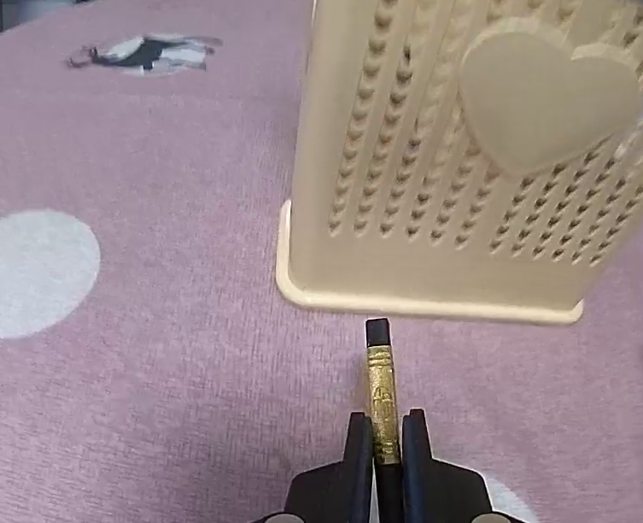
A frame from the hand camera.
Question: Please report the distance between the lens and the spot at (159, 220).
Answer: 0.221 m

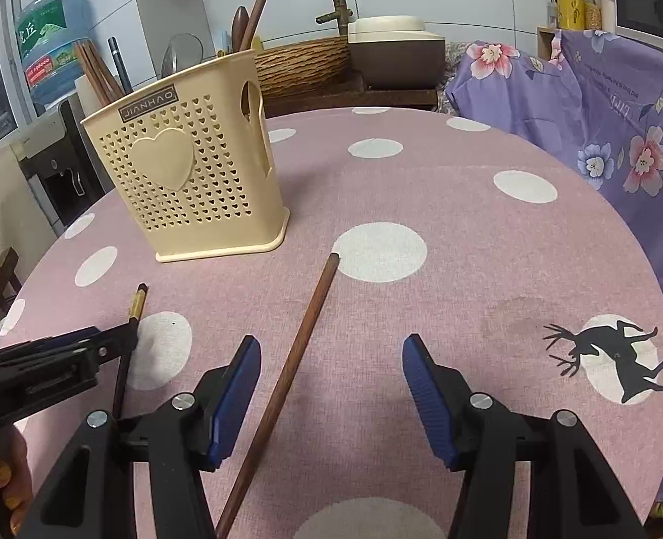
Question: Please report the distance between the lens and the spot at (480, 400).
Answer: 0.075 m

